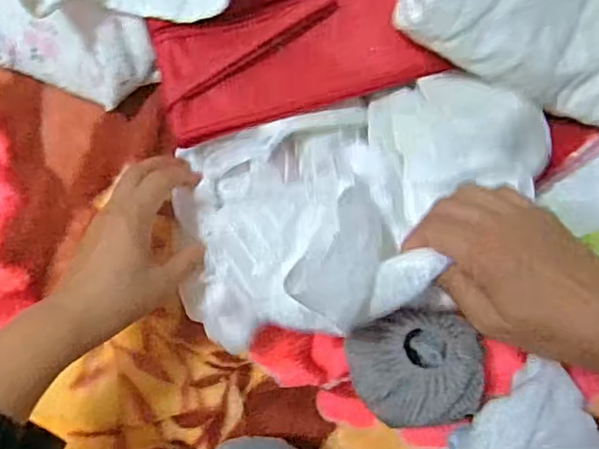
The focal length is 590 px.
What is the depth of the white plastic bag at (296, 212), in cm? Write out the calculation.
Edges: (182, 295), (395, 245)
True size ≈ 13.8 cm
Size in the image = √((395 − 182)² + (295 − 245)²) = 219 px
Depth = focal length × true size / size in the image = 590 × 13.8 / 219 = 37.2 cm
